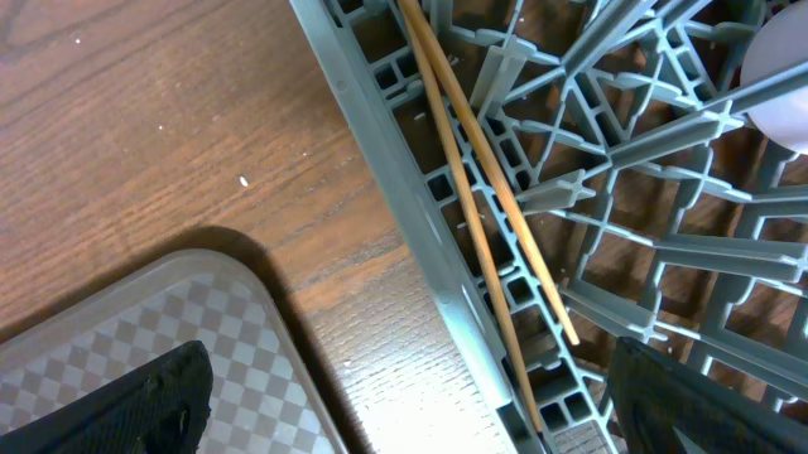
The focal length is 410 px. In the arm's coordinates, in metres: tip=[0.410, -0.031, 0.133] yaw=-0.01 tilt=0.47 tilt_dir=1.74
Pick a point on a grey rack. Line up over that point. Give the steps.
Grey rack: at (635, 319)
Where the gripper would land: (423, 294)
Error right in the picture ≈ 0.079 m
Error up in the picture ≈ 0.003 m
Picture right, in the arm's axes = (cos(yaw), sin(yaw)) = (cos(-0.01), sin(-0.01)) = (1.000, -0.010)
Picture up, in the arm's axes = (-sin(yaw), cos(yaw)) = (0.010, 1.000)
Move = error right * picture right + error up * picture up = 0.079 * (1.000, -0.010) + 0.003 * (0.010, 1.000) = (0.079, 0.002) m
Goal = tip + move = (0.410, -0.031) + (0.079, 0.002) = (0.489, -0.029) m
Length of the move = sqrt(0.079^2 + 0.002^2) = 0.079 m
Already lined up (within 0.02 m)? 0.079 >= 0.02, so no
